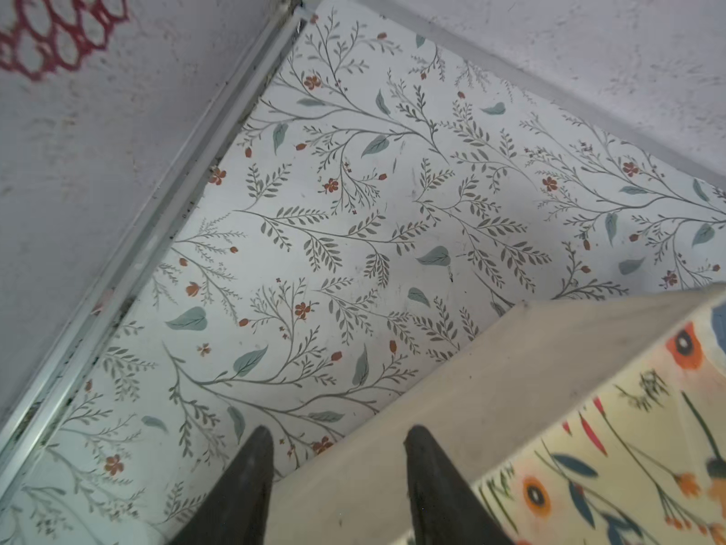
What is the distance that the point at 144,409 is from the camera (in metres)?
0.23

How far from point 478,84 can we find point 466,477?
335mm

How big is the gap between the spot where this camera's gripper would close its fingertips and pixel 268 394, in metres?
0.17

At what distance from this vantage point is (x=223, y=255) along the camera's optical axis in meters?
0.26

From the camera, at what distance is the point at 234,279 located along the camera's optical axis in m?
0.26

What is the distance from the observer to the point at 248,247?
0.27 meters

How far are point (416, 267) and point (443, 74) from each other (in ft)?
0.64

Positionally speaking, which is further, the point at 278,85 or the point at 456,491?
the point at 278,85

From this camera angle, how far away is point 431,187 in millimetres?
295

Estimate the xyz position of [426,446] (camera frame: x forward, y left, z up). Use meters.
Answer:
(0.083, -0.017, -0.043)

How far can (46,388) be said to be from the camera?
23.1 cm

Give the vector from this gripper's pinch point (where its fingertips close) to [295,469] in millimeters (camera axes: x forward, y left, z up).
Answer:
(142, 48, -96)

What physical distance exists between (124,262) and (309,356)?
0.18m

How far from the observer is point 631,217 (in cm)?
31.2

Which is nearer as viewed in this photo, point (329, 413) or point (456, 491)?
point (456, 491)

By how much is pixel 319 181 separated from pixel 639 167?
32.2 cm

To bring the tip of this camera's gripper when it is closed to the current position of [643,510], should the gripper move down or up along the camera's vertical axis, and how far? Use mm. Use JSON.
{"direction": "down", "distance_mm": 43}

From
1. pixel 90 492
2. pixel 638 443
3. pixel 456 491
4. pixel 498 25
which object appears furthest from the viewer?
pixel 498 25

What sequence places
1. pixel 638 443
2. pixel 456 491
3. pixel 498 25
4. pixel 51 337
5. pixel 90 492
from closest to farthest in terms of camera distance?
1. pixel 456 491
2. pixel 638 443
3. pixel 90 492
4. pixel 51 337
5. pixel 498 25

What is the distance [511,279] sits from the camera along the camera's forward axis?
28.7 cm

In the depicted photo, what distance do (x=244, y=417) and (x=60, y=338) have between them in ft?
0.56

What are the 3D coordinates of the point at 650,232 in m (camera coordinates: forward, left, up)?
(0.311, -0.276, 0.036)

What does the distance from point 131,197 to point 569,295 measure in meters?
0.41

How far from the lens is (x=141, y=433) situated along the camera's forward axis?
0.23 metres

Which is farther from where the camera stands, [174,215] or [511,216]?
[511,216]

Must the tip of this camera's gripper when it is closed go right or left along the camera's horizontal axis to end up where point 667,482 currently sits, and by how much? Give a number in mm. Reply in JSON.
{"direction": "right", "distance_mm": 134}

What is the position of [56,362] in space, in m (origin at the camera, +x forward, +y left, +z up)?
(0.237, 0.254, -0.070)
